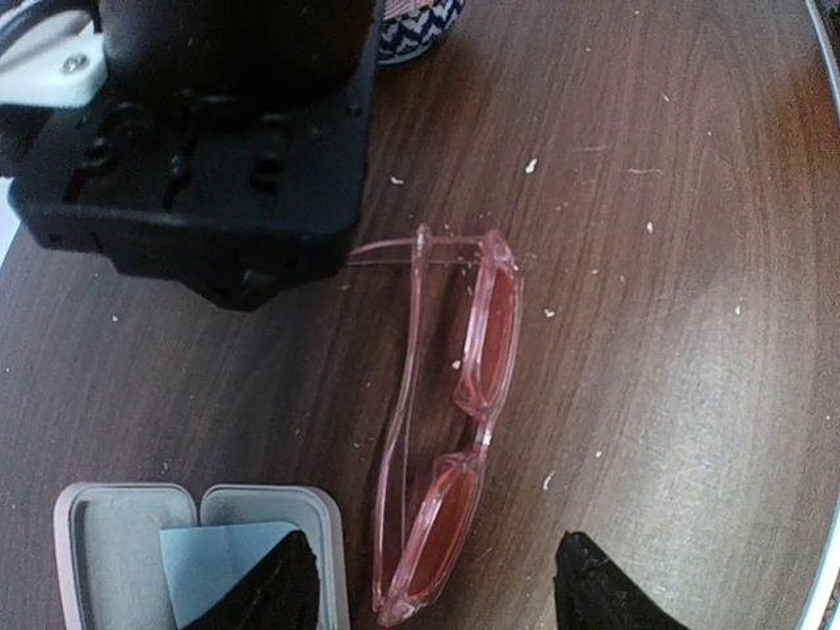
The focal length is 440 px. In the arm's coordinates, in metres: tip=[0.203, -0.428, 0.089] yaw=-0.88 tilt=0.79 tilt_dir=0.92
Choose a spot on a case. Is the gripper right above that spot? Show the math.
Case: pixel (112, 580)
Going straight down, the gripper lands at: (479, 525)
Gap right in the picture ≈ -0.138 m
Gap up in the picture ≈ -0.035 m
Picture right, in the arm's axes = (cos(yaw), sin(yaw)) = (cos(-0.88), sin(-0.88)) = (0.637, -0.771)
Picture up, in the arm's axes = (-sin(yaw), cos(yaw)) = (0.771, 0.637)
Move = gap right * picture right + gap up * picture up = -0.138 * (0.637, -0.771) + (-0.035) * (0.771, 0.637) = (-0.115, 0.084) m
Goal = tip + move = (0.203, -0.428) + (-0.115, 0.084) = (0.088, -0.344) m
Length of the move = sqrt((-0.115)^2 + 0.084^2) = 0.142 m
Lined up (within 0.02 m)? 0.142 >= 0.02, so no
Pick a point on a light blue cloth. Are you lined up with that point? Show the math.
Light blue cloth: pixel (205, 558)
Going straight down, the gripper lands at: (479, 525)
Gap right in the picture ≈ -0.120 m
Gap up in the picture ≈ -0.024 m
Picture right, in the arm's axes = (cos(yaw), sin(yaw)) = (cos(-0.88), sin(-0.88)) = (0.637, -0.771)
Picture up, in the arm's axes = (-sin(yaw), cos(yaw)) = (0.771, 0.637)
Move = gap right * picture right + gap up * picture up = -0.120 * (0.637, -0.771) + (-0.024) * (0.771, 0.637) = (-0.095, 0.077) m
Goal = tip + move = (0.203, -0.428) + (-0.095, 0.077) = (0.108, -0.351) m
Length of the move = sqrt((-0.095)^2 + 0.077^2) = 0.122 m
Lined up (within 0.02 m)? 0.122 >= 0.02, so no
